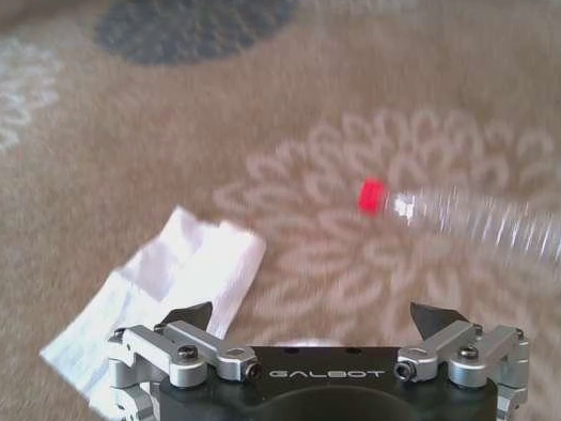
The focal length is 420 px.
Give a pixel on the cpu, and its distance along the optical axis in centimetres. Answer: I don't see the cpu anywhere in the frame.
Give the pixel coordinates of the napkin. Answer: column 159, row 291
